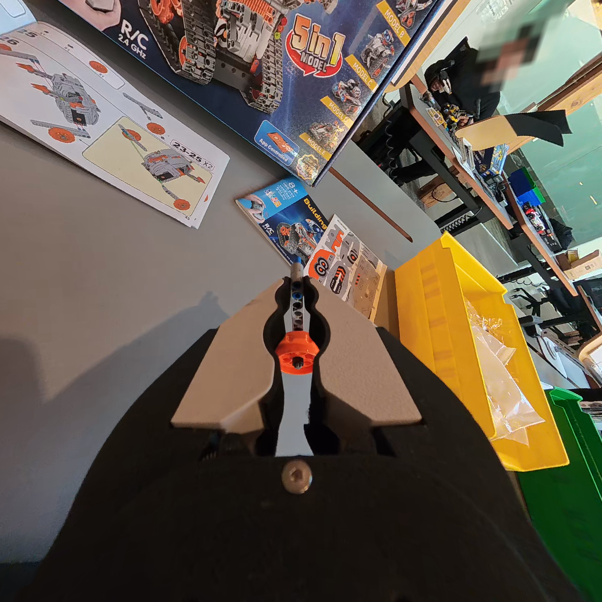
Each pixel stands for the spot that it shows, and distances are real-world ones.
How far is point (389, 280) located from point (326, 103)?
0.270m

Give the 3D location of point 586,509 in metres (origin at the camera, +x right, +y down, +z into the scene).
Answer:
(0.432, 0.316, 0.382)

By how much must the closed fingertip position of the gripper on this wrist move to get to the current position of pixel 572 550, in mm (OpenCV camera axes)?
(414, 392, 230)

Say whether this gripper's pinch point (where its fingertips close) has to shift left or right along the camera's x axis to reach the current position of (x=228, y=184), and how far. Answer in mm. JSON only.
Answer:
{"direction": "left", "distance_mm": 83}

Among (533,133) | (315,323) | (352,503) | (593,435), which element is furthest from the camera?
(533,133)

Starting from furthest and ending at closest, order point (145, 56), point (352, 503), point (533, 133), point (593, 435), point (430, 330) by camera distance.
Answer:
point (533, 133), point (593, 435), point (430, 330), point (145, 56), point (352, 503)

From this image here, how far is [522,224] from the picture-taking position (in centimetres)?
185.2

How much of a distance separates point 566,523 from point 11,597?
0.651m

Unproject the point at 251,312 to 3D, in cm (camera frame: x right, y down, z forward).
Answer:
(-2.0, 0.5, 10.4)

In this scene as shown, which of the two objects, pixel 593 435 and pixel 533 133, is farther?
pixel 533 133

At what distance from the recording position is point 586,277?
4.801 meters

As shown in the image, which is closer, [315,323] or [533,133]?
[315,323]

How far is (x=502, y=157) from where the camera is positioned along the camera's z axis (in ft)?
6.193

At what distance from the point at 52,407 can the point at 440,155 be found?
2.132 m

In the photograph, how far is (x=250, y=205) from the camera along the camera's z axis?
29.4cm

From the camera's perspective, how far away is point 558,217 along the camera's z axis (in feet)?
14.364

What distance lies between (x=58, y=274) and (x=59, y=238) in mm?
28

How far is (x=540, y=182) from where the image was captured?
4.010m

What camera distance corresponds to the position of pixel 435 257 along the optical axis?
381 mm

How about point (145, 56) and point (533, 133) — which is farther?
point (533, 133)

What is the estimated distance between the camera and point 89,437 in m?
0.150

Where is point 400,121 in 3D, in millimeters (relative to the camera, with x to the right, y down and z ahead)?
(597, -1078, 1513)

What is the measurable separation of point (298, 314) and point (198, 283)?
117 mm

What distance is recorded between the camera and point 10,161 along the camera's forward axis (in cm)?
17.7

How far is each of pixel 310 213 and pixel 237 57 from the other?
0.180 metres

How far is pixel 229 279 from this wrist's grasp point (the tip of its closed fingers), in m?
0.116

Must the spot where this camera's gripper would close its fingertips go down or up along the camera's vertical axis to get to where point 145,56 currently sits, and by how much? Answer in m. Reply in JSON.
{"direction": "up", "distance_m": 0.228}
